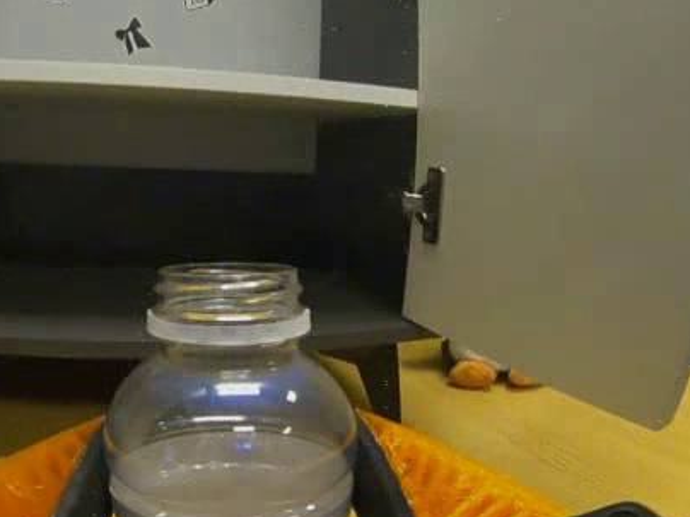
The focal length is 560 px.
**Question:** Give the depth of the bottle at (233, 512) relative to the camera.
A: 9.9 centimeters B: 6.9 centimeters C: 14.2 centimeters
**Answer:** A: 9.9 centimeters

**Question:** Give me the range from the camera to the surface at (535, 52).
A: 54.6 centimeters B: 28.7 centimeters
**Answer:** B: 28.7 centimeters

**Question:** distance from camera to the surface at (509, 401)?
A: 97.8 centimeters B: 177.4 centimeters C: 54.0 centimeters
**Answer:** C: 54.0 centimeters

**Question:** am i right that the surface at (303, 28) is further from camera than the surface at (286, 492)
A: No B: Yes
**Answer:** B: Yes

**Question:** How far does the surface at (528, 19) lie from the point of view of this shot?
A: 28.5 centimeters B: 14.9 centimeters C: 54.7 centimeters D: 104.8 centimeters
**Answer:** A: 28.5 centimeters

**Question:** Looking at this photo, what's the depth of the surface at (613, 424)?
A: 94.8 centimeters B: 12.4 centimeters C: 24.5 centimeters D: 48.2 centimeters
**Answer:** D: 48.2 centimeters

